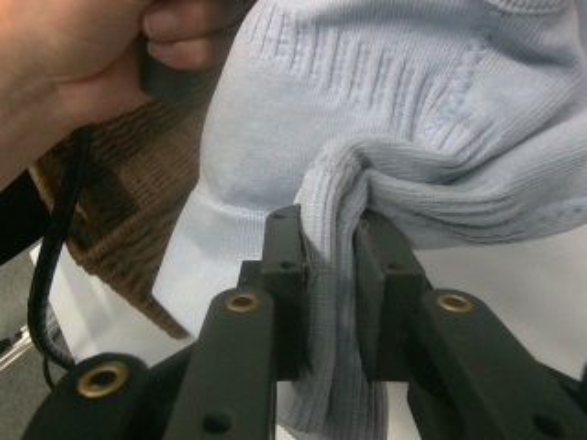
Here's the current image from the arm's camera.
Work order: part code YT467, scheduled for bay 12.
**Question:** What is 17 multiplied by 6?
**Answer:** 17 multiplied by 6 is 102.

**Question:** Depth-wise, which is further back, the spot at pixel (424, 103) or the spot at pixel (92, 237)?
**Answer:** the spot at pixel (92, 237)

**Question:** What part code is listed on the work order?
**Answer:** The part code listed is YT467.

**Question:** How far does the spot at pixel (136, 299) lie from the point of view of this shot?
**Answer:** about 10.5 in

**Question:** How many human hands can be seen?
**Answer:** one

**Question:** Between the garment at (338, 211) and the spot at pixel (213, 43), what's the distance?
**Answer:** about 4.6 in

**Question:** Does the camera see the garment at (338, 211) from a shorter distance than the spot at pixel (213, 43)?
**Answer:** yes

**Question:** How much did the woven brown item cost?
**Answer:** The photo doesn't show what it cost, so I can't tell.

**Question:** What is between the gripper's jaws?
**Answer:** light blue knitted fabric

